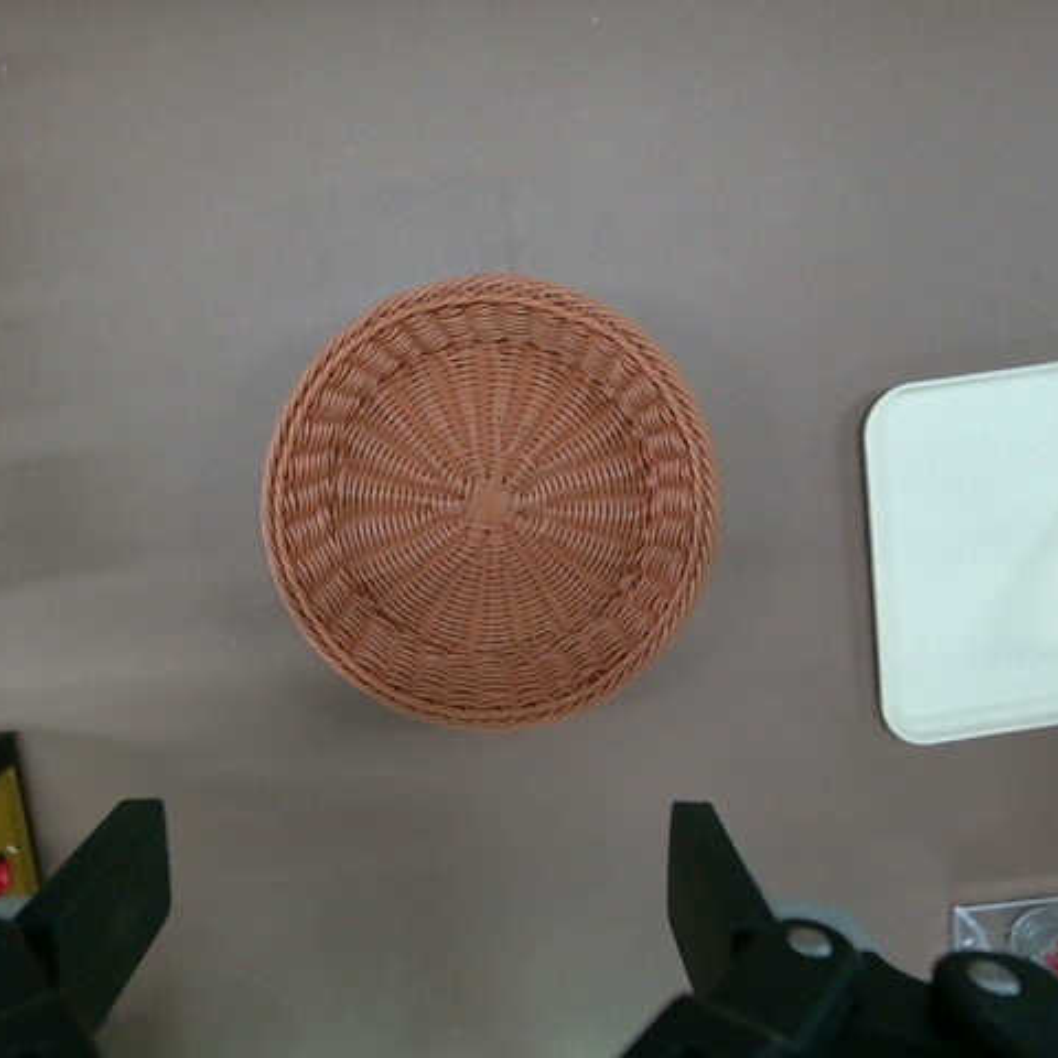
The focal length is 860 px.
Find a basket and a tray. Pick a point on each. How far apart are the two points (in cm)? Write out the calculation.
Basket: at (490, 490), depth ~ 59.1 cm
Tray: at (979, 461), depth ~ 60.6 cm
Difference in the image plane ~ 35.0 cm
Depth difference = 60.6 - 59.1 = 1.5 cm
Straight-line distance = sqrt(difference in the image plane**2 + depth difference**2) = sqrt(35.0**2 + 1.5**2) = 35.0 cm
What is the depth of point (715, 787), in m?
0.644
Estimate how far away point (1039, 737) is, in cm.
64.2
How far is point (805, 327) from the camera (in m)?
0.590
